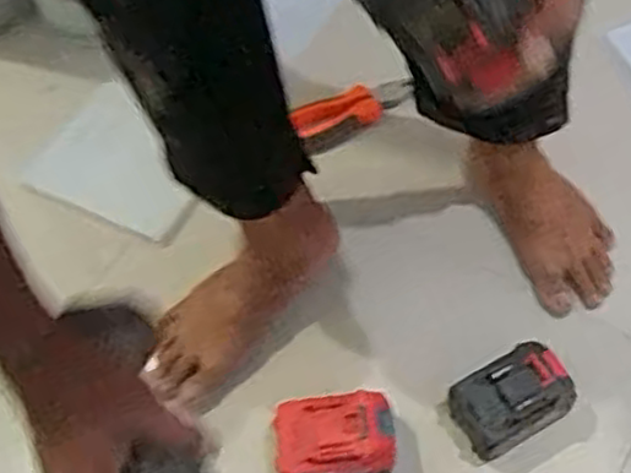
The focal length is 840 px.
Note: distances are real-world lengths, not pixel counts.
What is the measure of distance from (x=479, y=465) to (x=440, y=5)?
52.1 cm

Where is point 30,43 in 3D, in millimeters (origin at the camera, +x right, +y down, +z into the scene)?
(-366, -249, 1142)

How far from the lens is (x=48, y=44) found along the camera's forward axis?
1155 millimetres

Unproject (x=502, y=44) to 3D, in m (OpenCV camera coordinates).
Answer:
(0.101, -0.103, 0.449)

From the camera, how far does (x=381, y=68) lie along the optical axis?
135.0 centimetres

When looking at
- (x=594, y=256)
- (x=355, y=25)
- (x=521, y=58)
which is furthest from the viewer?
(x=355, y=25)

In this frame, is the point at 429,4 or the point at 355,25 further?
the point at 355,25

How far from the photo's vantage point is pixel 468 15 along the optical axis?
45.3 cm

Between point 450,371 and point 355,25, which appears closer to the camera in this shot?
point 450,371

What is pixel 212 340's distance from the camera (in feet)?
2.93

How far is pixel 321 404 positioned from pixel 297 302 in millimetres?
151

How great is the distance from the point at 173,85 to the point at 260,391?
33.9 centimetres

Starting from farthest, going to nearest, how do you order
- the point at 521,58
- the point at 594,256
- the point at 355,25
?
the point at 355,25, the point at 594,256, the point at 521,58

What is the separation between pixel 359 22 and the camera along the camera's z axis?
133.8cm

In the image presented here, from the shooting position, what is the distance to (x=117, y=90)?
115.5 cm

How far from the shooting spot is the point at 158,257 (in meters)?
1.04

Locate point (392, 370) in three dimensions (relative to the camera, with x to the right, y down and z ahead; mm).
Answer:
(84, 144, 895)

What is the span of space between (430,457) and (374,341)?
0.470ft

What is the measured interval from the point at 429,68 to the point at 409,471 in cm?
47.7

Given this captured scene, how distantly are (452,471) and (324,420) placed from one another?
145mm

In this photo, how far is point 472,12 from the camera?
45.2 centimetres

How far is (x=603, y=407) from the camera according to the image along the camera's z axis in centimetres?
84.1
